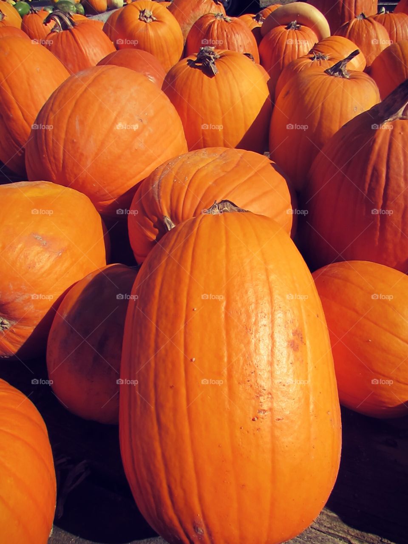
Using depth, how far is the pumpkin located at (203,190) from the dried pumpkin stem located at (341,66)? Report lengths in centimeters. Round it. Best guess: 46 centimeters.
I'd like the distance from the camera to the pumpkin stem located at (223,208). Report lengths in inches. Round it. Its depth is about 31 inches.
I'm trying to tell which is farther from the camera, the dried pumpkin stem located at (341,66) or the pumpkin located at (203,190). The dried pumpkin stem sits farther back.
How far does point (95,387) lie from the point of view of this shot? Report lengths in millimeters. That's 825 millimeters.
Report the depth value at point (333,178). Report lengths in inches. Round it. 37 inches.
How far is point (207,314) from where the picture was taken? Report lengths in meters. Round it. Estimated at 0.68 meters.
